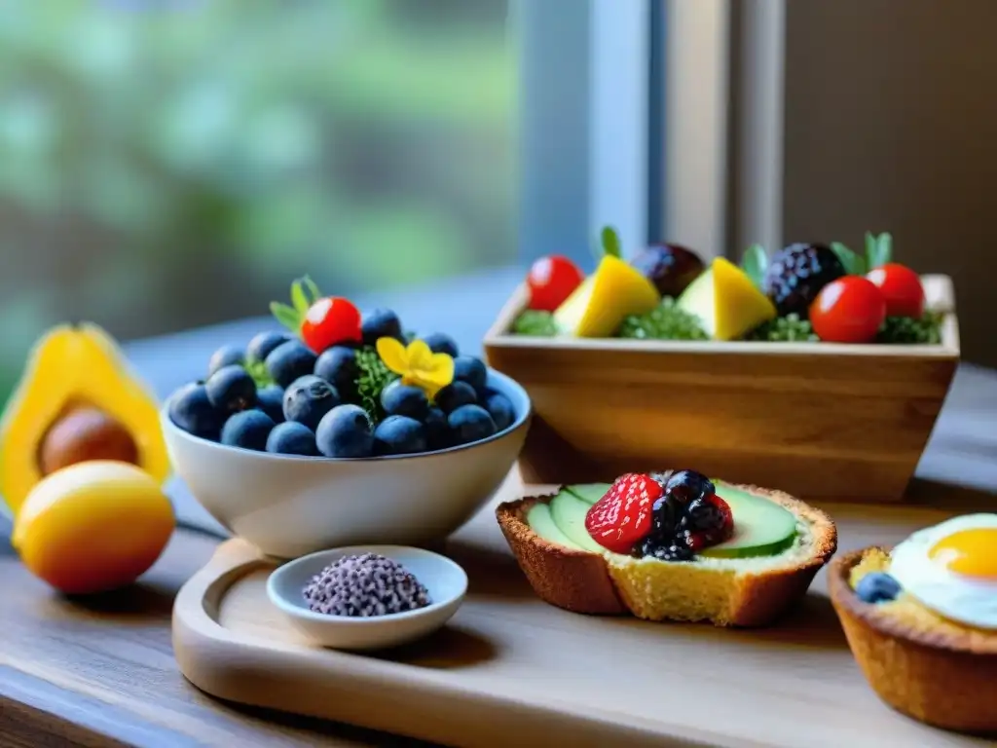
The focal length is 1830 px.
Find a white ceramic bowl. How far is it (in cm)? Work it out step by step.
Position in the image: (346, 487)
Endpoints: (194, 496), (504, 478)
Apparent span = sqrt((504 - 194)^2 + (496 - 478)^2) = 311 px
Physical span ≈ 11.8 cm
Distance = focal length * physical span / apparent span = 1830 * 11.8 / 311 = 69.4 cm
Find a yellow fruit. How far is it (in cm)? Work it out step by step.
Position in the image: (93, 526)
Endpoints: (16, 547), (171, 505)
Apparent span = sqrt((171 - 16)^2 + (547 - 505)^2) = 161 px
Physical span ≈ 6.3 cm
Distance = focal length * physical span / apparent span = 1830 * 6.3 / 161 = 71.6 cm
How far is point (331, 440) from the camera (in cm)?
68.1
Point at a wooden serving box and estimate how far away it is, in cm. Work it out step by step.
Position in the image: (732, 407)
Endpoints: (489, 363), (936, 411)
Apparent span = sqrt((936 - 489)^2 + (411 - 363)^2) = 450 px
Physical span ≈ 19.0 cm
Distance = focal length * physical span / apparent span = 1830 * 19.0 / 450 = 77.3 cm
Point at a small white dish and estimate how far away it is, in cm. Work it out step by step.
Position in the image: (378, 625)
Endpoints: (273, 601), (465, 593)
Apparent span = sqrt((465 - 273)^2 + (601 - 593)^2) = 192 px
Physical span ≈ 6.8 cm
Distance = focal length * physical span / apparent span = 1830 * 6.8 / 192 = 64.8 cm
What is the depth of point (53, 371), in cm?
79.3
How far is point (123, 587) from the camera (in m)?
0.737
